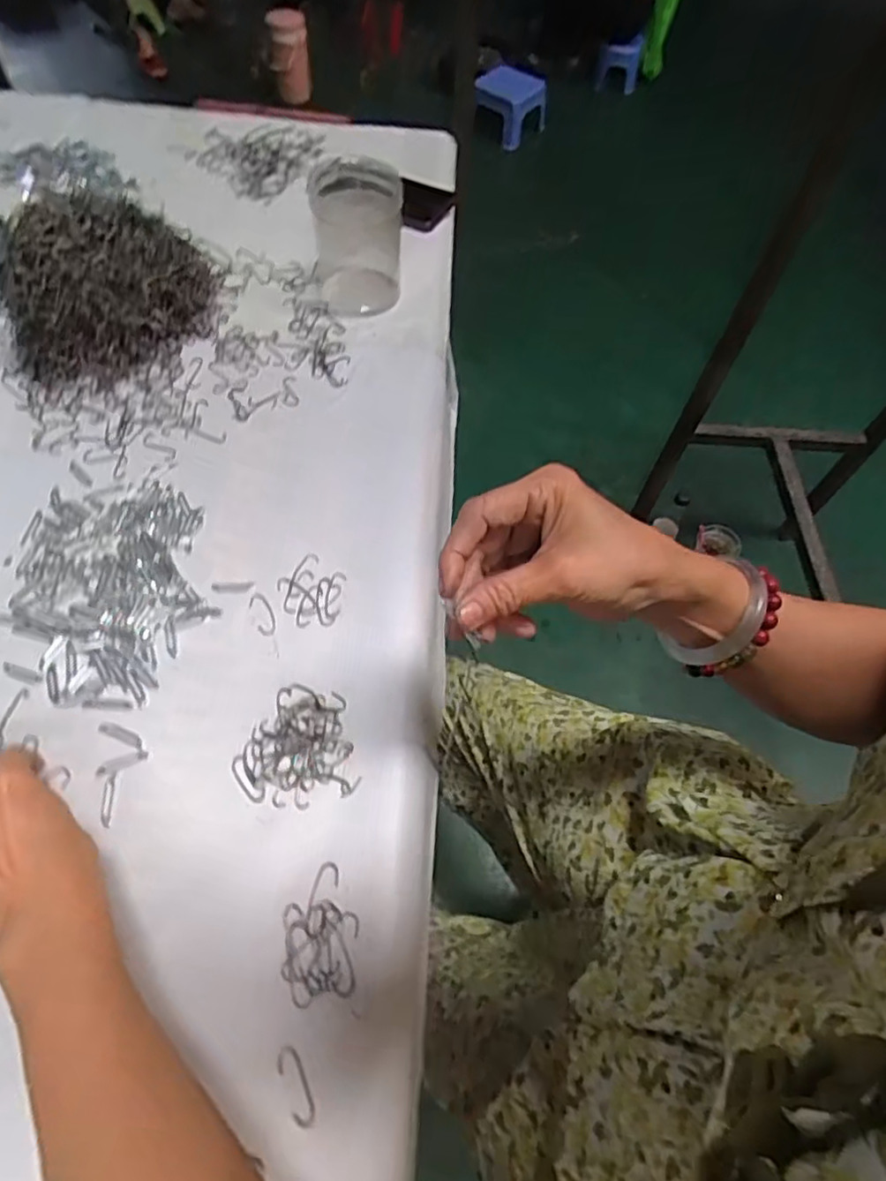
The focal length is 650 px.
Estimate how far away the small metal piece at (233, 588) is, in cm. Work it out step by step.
Opposite edges: (211, 588), (253, 587)
True size ≈ 3.3 cm
Size in the image = √((253 - 211)² + (588 - 587)²) = 42 px
Depth = focal length · true size / size in the image = 650 · 3.3 / 42 = 51.1 cm
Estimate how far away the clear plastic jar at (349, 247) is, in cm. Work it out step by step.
Opposite edges: (354, 158), (354, 317)
True size ≈ 16.4 cm
Size in the image = 317 - 158 = 159 px
Depth = focal length · true size / size in the image = 650 · 16.4 / 159 = 67.0 cm
